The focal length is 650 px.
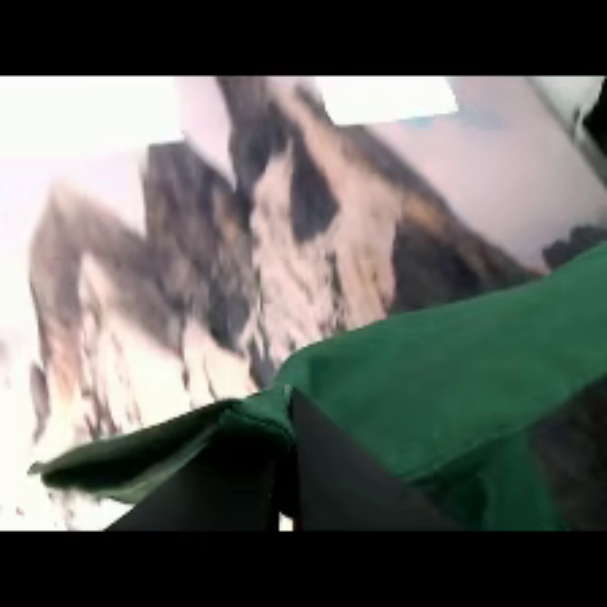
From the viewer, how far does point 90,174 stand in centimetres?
83.5

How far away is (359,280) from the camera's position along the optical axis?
882mm

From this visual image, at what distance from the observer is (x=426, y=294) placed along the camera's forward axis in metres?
0.91

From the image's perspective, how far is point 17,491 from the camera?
60.3 cm

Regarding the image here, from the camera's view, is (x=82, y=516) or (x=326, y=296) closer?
(x=82, y=516)

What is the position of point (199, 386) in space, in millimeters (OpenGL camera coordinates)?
(-92, -79, -717)

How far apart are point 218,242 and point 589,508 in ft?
1.87

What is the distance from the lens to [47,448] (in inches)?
24.84

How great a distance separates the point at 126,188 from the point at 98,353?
0.815ft

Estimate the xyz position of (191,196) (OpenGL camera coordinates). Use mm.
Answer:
(-123, 157, -867)

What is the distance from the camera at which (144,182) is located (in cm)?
85.6

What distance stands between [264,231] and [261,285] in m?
0.09

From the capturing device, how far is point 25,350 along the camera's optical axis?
0.68 m

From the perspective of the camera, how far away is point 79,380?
2.222 ft

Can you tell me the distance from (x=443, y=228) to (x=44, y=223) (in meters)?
0.57

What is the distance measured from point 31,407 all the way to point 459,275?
0.61m

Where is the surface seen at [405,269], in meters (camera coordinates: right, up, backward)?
(0.173, 0.063, -0.923)

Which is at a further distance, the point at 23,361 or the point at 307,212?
the point at 307,212

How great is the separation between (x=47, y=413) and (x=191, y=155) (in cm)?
42.6

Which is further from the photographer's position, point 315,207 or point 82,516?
point 315,207

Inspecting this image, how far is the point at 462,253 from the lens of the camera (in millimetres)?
985
